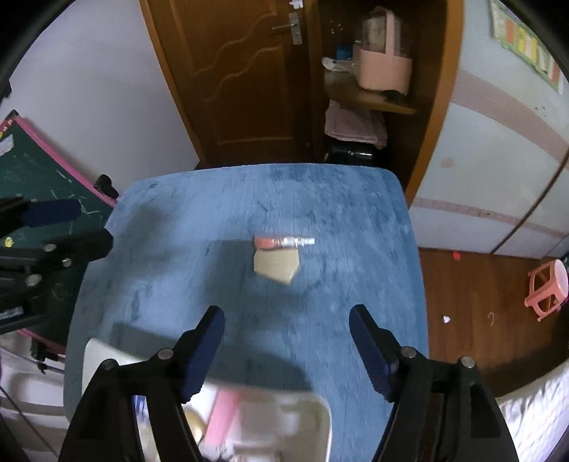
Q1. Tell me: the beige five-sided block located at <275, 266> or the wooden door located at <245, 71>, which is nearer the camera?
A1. The beige five-sided block.

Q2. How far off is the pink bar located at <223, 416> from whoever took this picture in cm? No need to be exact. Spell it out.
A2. Nineteen centimetres.

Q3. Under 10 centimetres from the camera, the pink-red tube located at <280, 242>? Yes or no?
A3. No.

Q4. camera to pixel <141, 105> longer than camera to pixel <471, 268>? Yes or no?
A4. No.

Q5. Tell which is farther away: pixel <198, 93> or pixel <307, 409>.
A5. Pixel <198, 93>.

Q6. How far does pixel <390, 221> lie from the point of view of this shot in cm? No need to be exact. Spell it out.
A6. Thirty-one centimetres.

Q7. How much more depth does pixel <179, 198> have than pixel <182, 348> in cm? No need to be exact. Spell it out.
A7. Thirty-one centimetres.

